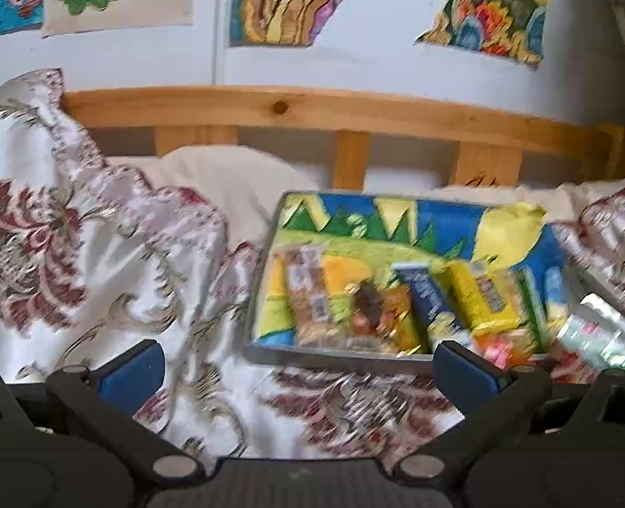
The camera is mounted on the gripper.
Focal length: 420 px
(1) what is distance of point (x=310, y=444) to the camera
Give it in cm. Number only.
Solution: 30.2
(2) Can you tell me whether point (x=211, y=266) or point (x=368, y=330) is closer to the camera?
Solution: point (x=368, y=330)
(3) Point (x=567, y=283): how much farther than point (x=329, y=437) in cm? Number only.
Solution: 12.0
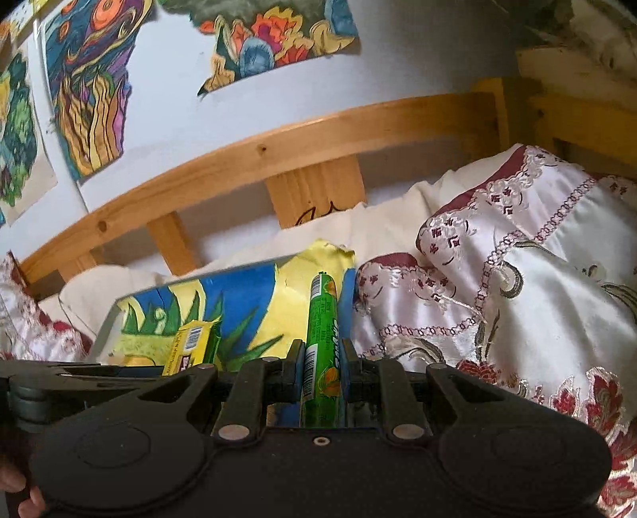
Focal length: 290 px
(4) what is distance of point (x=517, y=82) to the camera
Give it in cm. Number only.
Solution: 26.2
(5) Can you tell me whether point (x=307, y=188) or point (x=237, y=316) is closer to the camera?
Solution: point (x=237, y=316)
